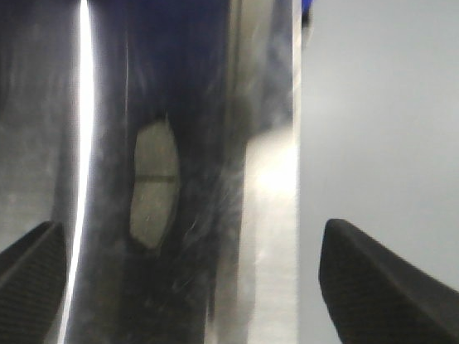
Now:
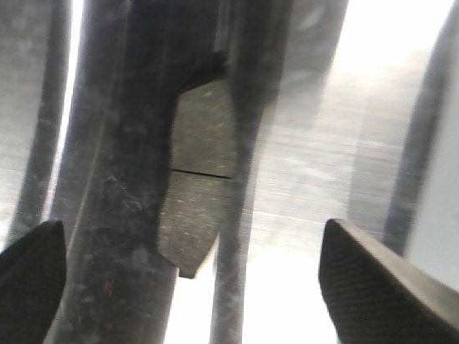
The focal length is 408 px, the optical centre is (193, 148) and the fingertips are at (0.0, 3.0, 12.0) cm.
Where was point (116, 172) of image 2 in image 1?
[102, 189]
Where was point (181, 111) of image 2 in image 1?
[139, 143]
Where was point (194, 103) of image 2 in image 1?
[146, 137]
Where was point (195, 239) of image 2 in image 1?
[154, 222]
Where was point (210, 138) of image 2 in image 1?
[157, 156]
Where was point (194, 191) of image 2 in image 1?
[150, 191]
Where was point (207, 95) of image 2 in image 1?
[154, 131]
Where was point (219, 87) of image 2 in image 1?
[161, 126]
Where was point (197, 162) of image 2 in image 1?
[150, 172]
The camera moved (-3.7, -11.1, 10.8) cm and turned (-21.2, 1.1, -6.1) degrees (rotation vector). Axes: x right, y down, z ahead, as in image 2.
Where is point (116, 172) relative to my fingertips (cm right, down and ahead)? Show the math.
Same point in image 1: (102, 189)
Lens distortion: small
Corrected for the turn = (102, 189) rotated by (21.2, -1.1, 6.1) degrees = (94, 24)
Disparity in y = 24 - 172 = -148 px
Pixels from centre = 24 - 148 = -124 px
Depth = (focal length × move down - pixels from centre × move ahead) / disparity = (408 × (-11.1) - (-124) × 10.8) / (-148) = (-4528.8 - (-1339.2)) / (-148) = -3189.6 / (-148) = 21.6 cm
Right of the camera = (x - centre x) × depth / focal length = (116 - 193) × 21.6 / 408 = -4.1 cm
Down from the camera = (y - centre y) × depth / focal length = (172 - 148) × 21.6 / 408 = 1.3 cm
From the fingertips = (right, down, depth) - fingertips = (-4.1, 1.3, 21.6) - (0.0, 3.0, 12.0) = (-4.1, -1.7, 9.6) cm
Between the fingers? no
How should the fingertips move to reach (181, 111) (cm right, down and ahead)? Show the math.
Same point in image 1: (139, 143)
Lens distortion: small
Corrected for the turn = (139, 143) rotated by (21.2, -1.1, 6.1) degrees = (136, -23)
Disparity in y = -23 - 111 = -134 px
Pixels from centre = -23 - 148 = -171 px
Depth = (focal length × move down - pixels from centre × move ahead) / disparity = (408 × (-11.1) - (-171) × 10.8) / (-134) = (-4528.8 - (-1846.8)) / (-134) = -2682 / (-134) = 20.0 cm
Right of the camera = (x - centre x) × depth / focal length = (181 - 193) × 20.0 / 408 = -0.6 cm
Down from the camera = (y - centre y) × depth / focal length = (111 - 148) × 20.0 / 408 = -1.8 cm
From the fingertips = (right, down, depth) - fingertips = (-0.6, -1.8, 20.0) - (0.0, 3.0, 12.0) = (-0.6, -4.8, 8.0) cm
Between the fingers? no
